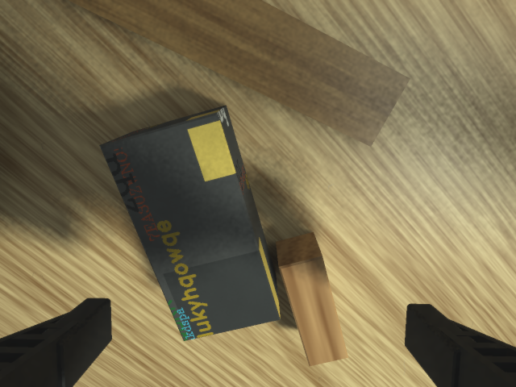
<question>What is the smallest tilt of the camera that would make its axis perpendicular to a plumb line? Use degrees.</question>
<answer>71 degrees</answer>
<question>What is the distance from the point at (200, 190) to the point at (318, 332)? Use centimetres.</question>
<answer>9.3 centimeters</answer>
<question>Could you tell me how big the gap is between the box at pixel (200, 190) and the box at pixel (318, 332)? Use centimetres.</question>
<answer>0.5 centimeters</answer>
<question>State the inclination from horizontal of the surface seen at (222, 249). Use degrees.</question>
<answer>0 degrees</answer>
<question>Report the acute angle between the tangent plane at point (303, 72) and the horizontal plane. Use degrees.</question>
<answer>0 degrees</answer>
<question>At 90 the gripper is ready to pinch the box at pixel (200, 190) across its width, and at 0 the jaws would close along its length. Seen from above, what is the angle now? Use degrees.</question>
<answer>74 degrees</answer>
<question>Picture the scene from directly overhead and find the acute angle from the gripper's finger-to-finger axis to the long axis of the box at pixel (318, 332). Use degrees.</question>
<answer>73 degrees</answer>
